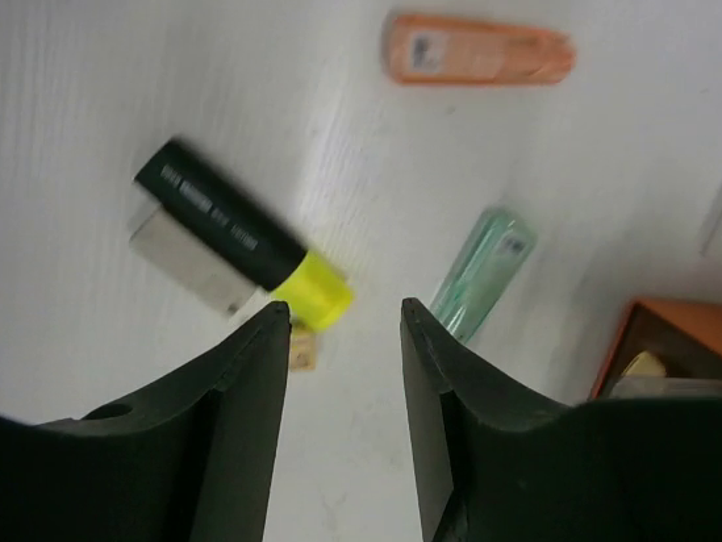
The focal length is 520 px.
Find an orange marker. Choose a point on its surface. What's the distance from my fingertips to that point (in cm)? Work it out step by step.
Where the fingertips would meet: at (344, 312), depth ≈ 14.9 cm
Orange marker: at (432, 49), depth ≈ 20.7 cm
Forward = object depth − fingertip depth = 20.7 − 14.9 = 5.8 cm
Right of the fingertips ≈ 3.3 cm
Down from the fingertips ≈ -9.7 cm
Total distance = √(forward² + right² + down²) = √(5.8² + 3.3² + (-9.7)²) = 11.8 cm
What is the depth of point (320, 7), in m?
0.20
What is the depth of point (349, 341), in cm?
26.4
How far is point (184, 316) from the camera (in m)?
0.24
